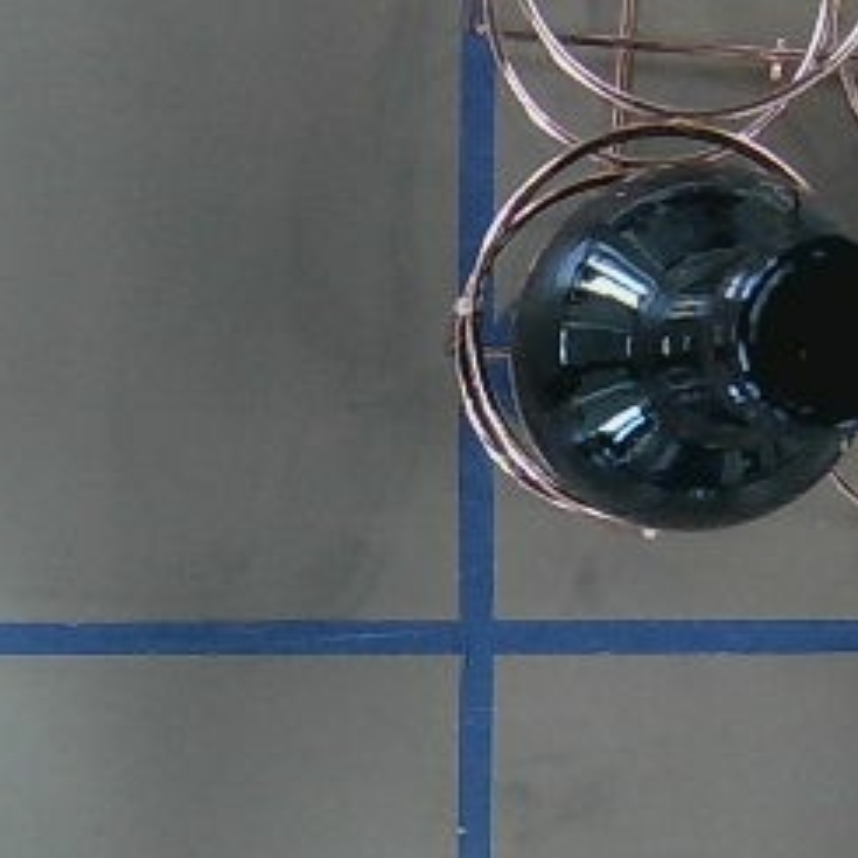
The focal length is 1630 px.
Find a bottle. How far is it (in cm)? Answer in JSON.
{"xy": [712, 337], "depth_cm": 23.3}
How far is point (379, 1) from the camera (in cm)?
46.6
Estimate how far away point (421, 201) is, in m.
0.473
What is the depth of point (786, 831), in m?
0.492
